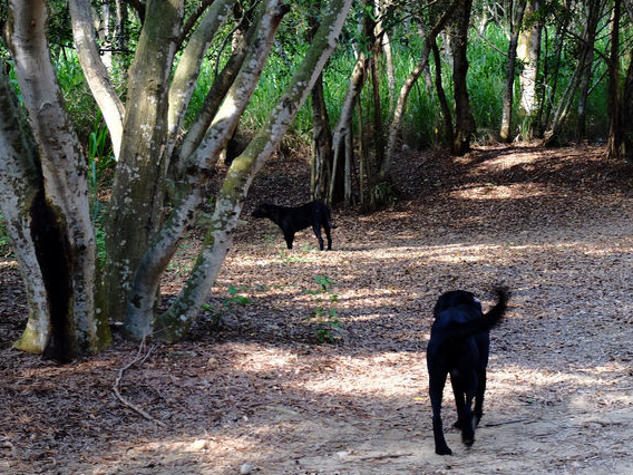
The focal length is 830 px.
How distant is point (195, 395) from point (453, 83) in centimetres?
1354

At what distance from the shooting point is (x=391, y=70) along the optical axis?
16255 millimetres

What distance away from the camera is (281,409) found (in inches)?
211

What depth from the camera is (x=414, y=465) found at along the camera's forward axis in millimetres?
4471

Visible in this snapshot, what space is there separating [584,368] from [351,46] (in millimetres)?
7576

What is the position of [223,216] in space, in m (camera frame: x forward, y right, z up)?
(6.26, -0.71, 0.16)

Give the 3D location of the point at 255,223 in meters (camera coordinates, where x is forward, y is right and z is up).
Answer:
(14.03, -1.03, 0.24)

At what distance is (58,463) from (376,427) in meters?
1.89

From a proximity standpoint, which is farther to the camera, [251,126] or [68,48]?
[251,126]

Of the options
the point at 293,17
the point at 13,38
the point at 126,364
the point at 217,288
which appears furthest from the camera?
the point at 293,17

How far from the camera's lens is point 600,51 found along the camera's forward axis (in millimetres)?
15612

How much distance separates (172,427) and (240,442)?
0.42m

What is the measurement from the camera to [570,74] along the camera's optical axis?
1748 cm

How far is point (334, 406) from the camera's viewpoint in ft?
18.1

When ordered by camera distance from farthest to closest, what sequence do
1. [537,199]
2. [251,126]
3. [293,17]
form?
[251,126] → [537,199] → [293,17]

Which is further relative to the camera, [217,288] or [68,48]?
[68,48]

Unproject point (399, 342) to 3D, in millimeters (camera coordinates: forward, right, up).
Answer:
(7173, 714, -905)

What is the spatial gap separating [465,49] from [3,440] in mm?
12812

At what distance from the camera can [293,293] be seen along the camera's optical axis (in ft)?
28.9

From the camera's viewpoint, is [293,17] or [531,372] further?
[293,17]

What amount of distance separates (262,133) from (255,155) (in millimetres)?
178

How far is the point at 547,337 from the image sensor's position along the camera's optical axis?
7.26 metres

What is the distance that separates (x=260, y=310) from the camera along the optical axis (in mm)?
7793
